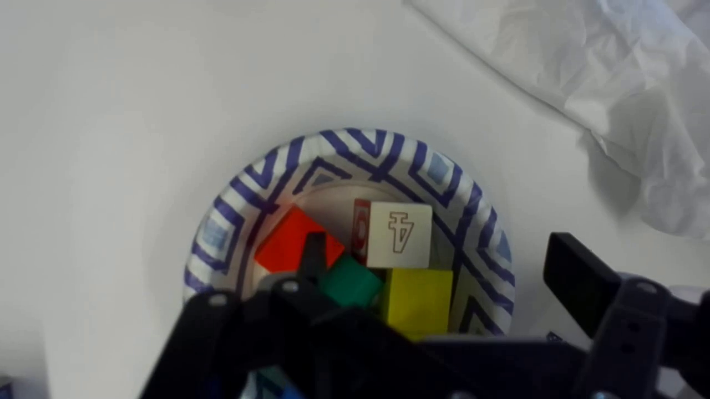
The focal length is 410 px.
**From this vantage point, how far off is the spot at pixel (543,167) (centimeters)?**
The spot at pixel (543,167) sits about 24.4 centimeters away.

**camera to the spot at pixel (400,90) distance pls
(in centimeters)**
23.0 centimeters from the camera.

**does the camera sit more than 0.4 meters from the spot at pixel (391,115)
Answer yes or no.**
no

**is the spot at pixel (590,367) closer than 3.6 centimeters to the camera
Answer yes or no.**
no

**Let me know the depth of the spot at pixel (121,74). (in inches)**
Approximately 8.3 inches.

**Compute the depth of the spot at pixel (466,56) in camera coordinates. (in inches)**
Looks like 9.2 inches.

